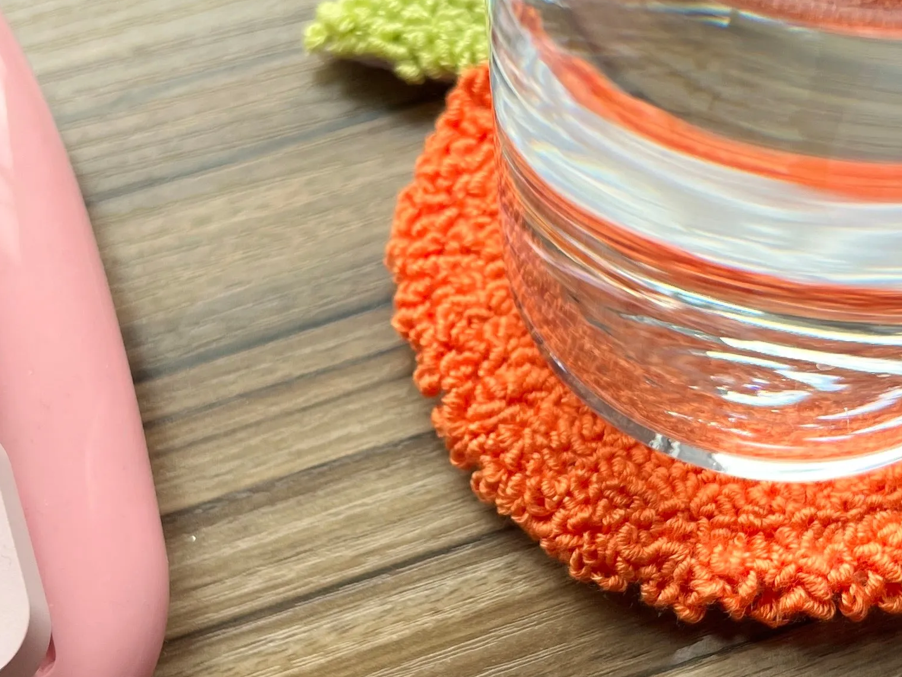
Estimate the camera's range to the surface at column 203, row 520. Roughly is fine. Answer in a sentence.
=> The picture puts the surface at column 203, row 520 at a depth of 0.29 m.
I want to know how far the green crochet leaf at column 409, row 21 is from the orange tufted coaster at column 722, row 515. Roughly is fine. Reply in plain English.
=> Straight-line distance, the green crochet leaf at column 409, row 21 to the orange tufted coaster at column 722, row 515: 0.08 m.
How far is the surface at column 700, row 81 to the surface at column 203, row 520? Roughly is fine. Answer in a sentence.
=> A straight line from the surface at column 700, row 81 to the surface at column 203, row 520 would be 0.08 m long.
